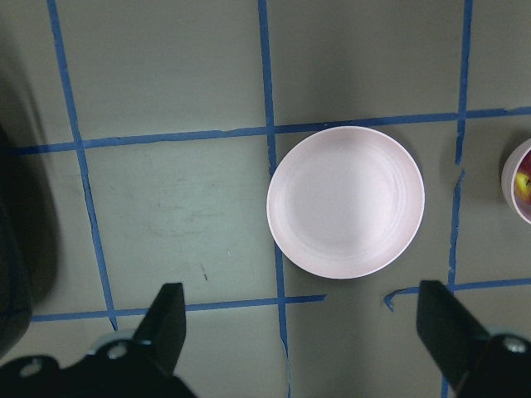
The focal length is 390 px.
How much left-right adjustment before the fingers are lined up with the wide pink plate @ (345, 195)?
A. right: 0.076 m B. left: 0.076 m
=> A
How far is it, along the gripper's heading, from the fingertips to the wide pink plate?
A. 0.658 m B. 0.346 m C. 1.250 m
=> B
